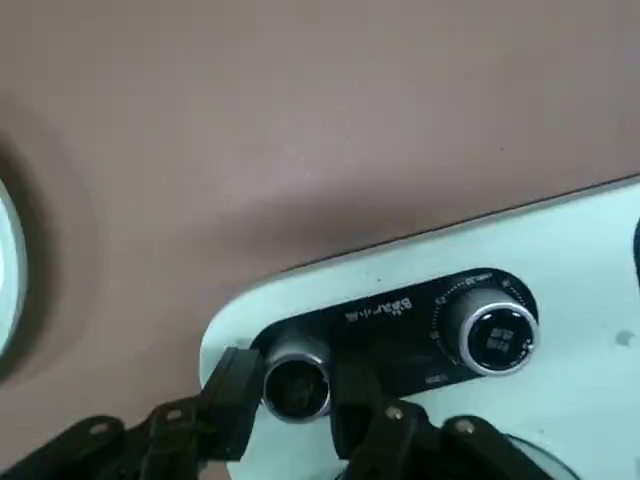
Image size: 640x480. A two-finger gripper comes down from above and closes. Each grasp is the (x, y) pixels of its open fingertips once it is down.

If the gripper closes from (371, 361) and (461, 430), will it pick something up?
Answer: No

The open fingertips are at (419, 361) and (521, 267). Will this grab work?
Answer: Yes

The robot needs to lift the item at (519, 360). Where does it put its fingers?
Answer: [[436, 371], [526, 278]]

